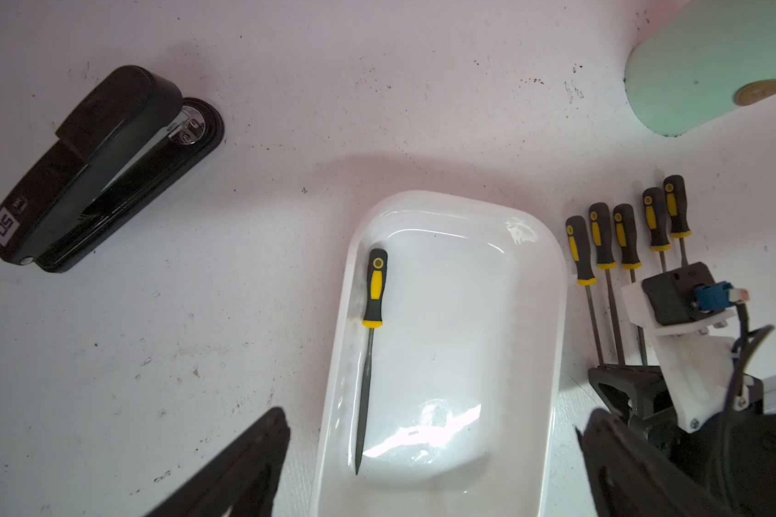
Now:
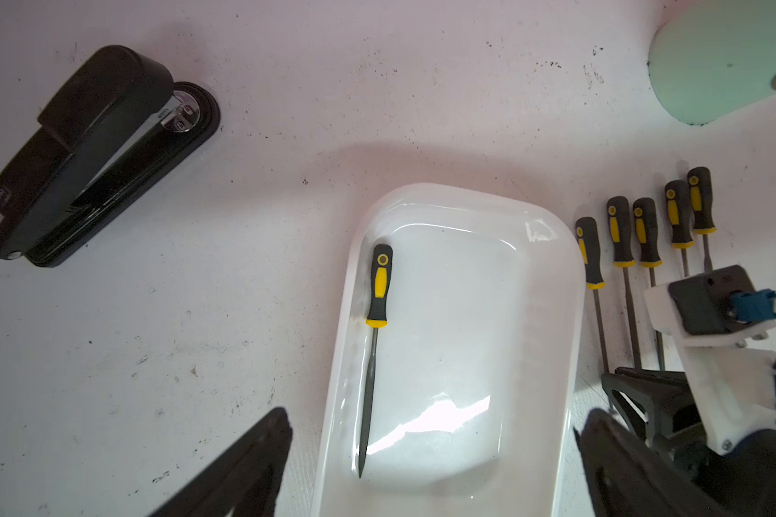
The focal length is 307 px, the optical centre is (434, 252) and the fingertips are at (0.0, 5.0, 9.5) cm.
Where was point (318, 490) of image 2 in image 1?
[316, 488]
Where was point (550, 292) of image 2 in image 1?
[535, 292]
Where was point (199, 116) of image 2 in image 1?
[205, 129]
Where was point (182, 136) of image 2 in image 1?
[188, 148]
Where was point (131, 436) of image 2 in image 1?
[133, 436]
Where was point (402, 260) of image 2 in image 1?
[397, 263]
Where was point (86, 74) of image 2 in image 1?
[101, 92]
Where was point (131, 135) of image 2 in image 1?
[141, 147]
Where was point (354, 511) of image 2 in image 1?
[352, 507]
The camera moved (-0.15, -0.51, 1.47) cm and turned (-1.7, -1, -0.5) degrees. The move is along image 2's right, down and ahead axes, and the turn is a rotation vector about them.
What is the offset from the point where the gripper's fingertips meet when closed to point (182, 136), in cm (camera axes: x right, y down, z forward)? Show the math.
Same point in image 1: (188, 148)
Lens distortion: small
Corrected for the turn = (188, 148) rotated by (1.7, 1, 0.5) degrees = (195, 137)
Disparity in x = 195 - 182 = 13 px
Pixels from centre = 195 - 434 = -239 px
Depth = (focal length · move right - pixels from centre · move ahead) / disparity = (307 · (-0.15) - (-239) · 1.47) / 13 = (-46.05 - (-351.33)) / 13 = 305.28 / 13 = 23.5 cm
Right of the camera ≈ -19.3 cm
Down from the camera ≈ -8.4 cm
Offset = (right, down, depth) - fingertips = (-19.3, -8.4, 23.5) - (0.0, 5.0, 9.5) = (-19.3, -13.4, 14.0) cm
Between the fingers? no
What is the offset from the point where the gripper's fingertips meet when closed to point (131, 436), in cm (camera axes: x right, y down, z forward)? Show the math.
Same point in image 1: (133, 436)
Lens distortion: small
Corrected for the turn = (133, 436) rotated by (1.7, 1, 0.5) degrees = (147, 418)
Disparity in y = 418 - 436 = -18 px
Pixels from centre = 418 - 252 = 166 px
Depth = (focal length · move down - pixels from centre · move ahead) / disparity = (307 · (-0.51) - 166 · 1.47) / (-18) = (-156.57 - 244.02) / (-18) = -400.59 / (-18) = 22.3 cm
Right of the camera ≈ -22.1 cm
Down from the camera ≈ 12.6 cm
Offset = (right, down, depth) - fingertips = (-22.1, 12.6, 22.3) - (0.0, 5.0, 9.5) = (-22.1, 7.6, 12.8) cm
Between the fingers? no
